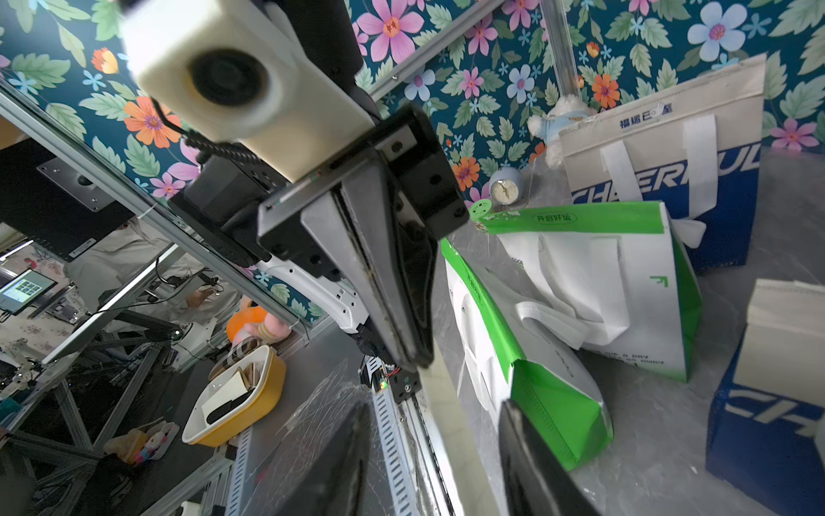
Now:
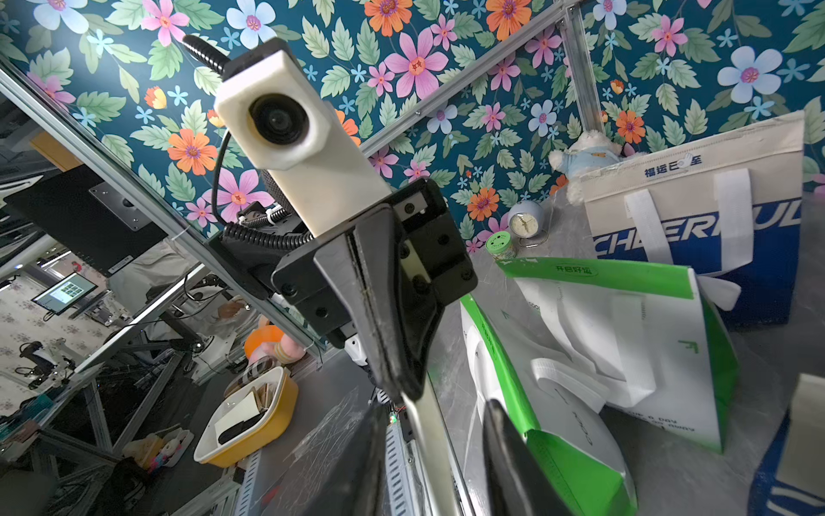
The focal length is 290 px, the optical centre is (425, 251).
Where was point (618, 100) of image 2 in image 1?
[594, 63]
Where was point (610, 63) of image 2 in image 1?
[586, 25]
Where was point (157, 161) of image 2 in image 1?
[113, 133]
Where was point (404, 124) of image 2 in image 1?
[380, 90]
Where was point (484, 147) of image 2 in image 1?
[463, 114]
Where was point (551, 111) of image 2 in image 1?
[529, 76]
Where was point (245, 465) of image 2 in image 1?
[236, 442]
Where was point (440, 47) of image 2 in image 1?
[415, 6]
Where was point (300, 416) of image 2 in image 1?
[290, 391]
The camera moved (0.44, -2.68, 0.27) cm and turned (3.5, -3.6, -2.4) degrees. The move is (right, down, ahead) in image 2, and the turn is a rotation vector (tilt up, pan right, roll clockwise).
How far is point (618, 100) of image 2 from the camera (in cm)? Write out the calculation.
Match in image 1: (594, 63)
Lens distortion: small, but non-square pixels can throw off triangulation
Depth by eye: about 71.0 cm
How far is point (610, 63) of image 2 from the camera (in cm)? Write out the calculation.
Match in image 1: (586, 25)
Lens distortion: small, but non-square pixels can throw off triangulation
Depth by eye: about 67.5 cm
